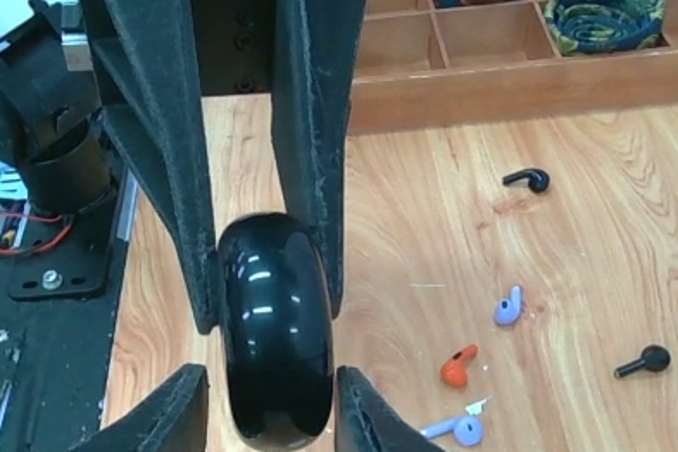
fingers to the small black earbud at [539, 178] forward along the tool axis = 298 mm
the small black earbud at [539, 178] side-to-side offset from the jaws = right by 181 mm
